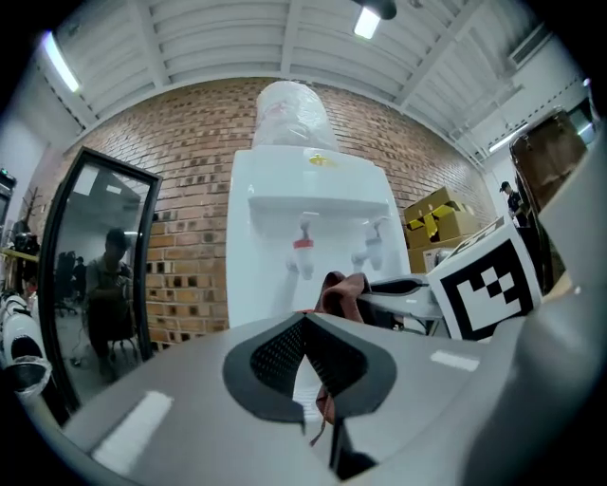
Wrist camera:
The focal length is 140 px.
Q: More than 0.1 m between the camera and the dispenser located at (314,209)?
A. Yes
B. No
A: A
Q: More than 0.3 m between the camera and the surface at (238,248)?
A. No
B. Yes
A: A
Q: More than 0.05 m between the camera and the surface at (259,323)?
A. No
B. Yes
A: B
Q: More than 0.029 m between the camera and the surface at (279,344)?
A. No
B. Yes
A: B
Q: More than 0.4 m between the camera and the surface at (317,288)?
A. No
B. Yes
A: A
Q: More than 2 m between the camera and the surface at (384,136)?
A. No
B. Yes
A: A
